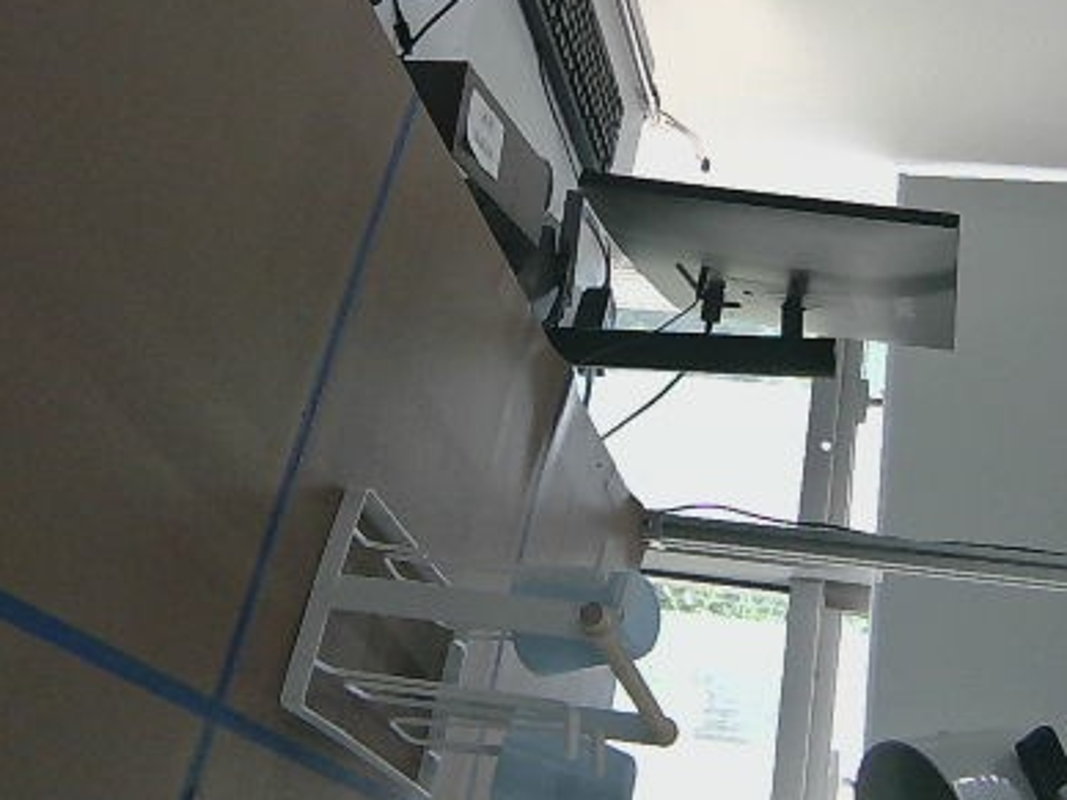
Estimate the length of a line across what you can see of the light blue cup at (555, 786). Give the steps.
Actual span ≈ 8.7 cm
Endpoints: (492, 777), (631, 798)
Span in pixels = √((631 - 492)² + (798 - 777)²) = 141 px
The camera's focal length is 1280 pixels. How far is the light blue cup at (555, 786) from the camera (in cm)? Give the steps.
Distance from the camera = focal length · actual span / span in pixels = 1280 · 8.7 / 141 = 79.0 cm
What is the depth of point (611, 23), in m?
1.605
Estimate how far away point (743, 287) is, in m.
1.284
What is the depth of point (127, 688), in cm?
57.6
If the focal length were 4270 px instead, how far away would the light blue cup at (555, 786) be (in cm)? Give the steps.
Distance from the camera = focal length · actual span / span in pixels = 4270 · 8.7 / 141 = 263.5 cm
